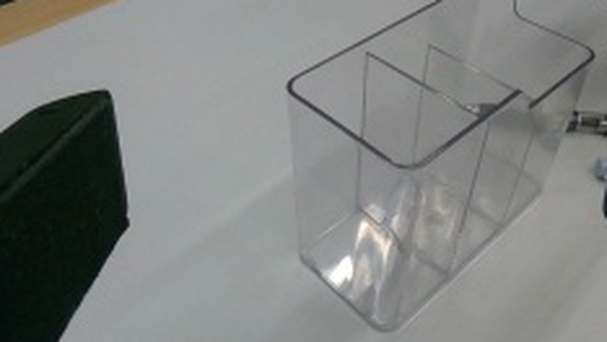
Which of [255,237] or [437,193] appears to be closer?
[437,193]

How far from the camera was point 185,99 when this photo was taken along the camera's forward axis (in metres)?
0.36

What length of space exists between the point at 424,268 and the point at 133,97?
0.23m

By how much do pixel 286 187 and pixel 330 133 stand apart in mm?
117

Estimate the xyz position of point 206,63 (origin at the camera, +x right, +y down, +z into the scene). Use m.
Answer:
(-0.066, -0.074, 0.384)

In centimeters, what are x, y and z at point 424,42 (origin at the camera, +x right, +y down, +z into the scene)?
(5.3, -5.7, 24.4)

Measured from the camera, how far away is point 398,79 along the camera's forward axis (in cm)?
21.4

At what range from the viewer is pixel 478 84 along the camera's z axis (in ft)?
0.78

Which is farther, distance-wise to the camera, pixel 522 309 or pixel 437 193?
pixel 522 309

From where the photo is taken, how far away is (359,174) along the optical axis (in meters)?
0.19

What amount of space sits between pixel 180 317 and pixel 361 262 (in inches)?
3.43

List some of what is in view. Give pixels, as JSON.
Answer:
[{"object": "box", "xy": [426, 154]}]

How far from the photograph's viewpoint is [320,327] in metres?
0.25

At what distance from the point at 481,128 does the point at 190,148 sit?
0.19 m

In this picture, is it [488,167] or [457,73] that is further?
[457,73]

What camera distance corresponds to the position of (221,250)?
0.28 m

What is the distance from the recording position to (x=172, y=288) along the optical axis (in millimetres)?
263

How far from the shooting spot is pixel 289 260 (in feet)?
0.89
